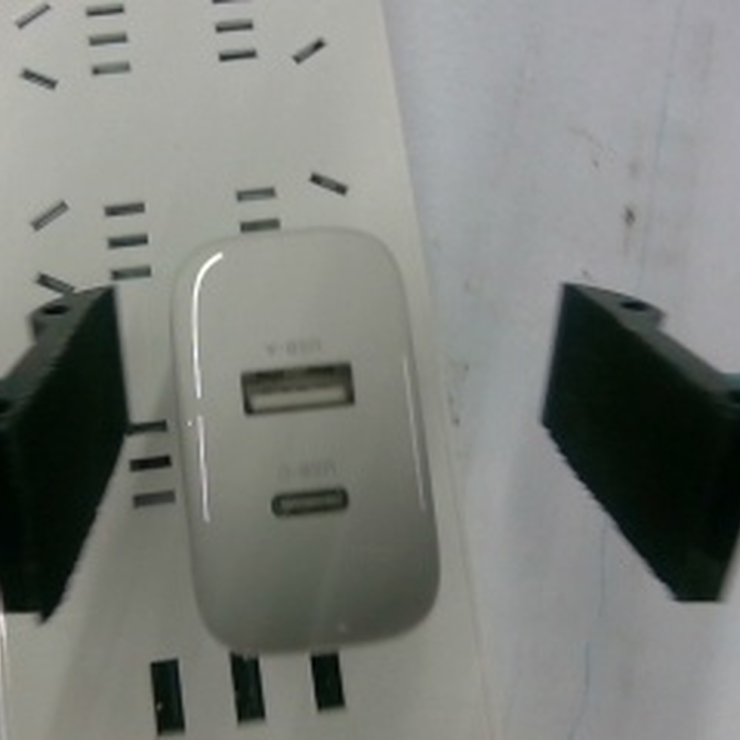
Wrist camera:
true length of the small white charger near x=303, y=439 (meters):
0.048
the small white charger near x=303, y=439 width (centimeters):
2.8
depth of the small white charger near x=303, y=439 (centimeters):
7.5
